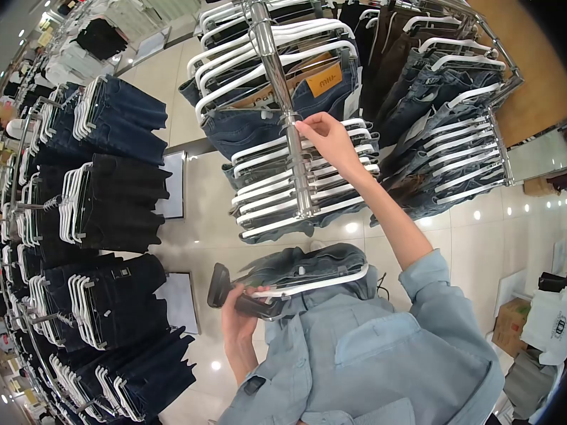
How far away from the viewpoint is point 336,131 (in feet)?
1.153

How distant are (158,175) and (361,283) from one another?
118.5 centimetres

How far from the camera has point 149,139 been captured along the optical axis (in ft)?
3.445

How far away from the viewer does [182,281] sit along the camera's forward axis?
167.6 centimetres

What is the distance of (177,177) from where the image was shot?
1722mm

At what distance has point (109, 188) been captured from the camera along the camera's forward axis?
2.541 ft

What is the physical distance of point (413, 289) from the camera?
32.1 centimetres

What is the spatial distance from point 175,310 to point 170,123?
5.777 feet

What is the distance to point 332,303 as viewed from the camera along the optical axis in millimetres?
400

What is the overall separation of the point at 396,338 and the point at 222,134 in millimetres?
521

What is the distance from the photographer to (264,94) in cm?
42.1

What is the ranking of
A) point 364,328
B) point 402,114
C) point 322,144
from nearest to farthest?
1. point 364,328
2. point 322,144
3. point 402,114

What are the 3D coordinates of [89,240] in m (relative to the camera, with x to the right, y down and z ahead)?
(-0.885, 0.120, 0.700)

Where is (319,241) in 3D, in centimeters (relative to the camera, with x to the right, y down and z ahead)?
(26.7, 20.8, 158.9)

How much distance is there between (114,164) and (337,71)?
968 millimetres

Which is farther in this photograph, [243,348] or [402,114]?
[402,114]

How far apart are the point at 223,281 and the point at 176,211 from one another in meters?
1.555

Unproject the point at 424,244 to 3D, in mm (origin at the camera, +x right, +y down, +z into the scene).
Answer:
(262, 56, 340)

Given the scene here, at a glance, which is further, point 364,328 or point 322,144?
point 322,144

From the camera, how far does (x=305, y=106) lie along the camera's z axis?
1.544 ft

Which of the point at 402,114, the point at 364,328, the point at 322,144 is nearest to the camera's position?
the point at 364,328

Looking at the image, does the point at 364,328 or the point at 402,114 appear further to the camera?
the point at 402,114

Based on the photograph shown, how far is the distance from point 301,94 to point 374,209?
0.286 meters
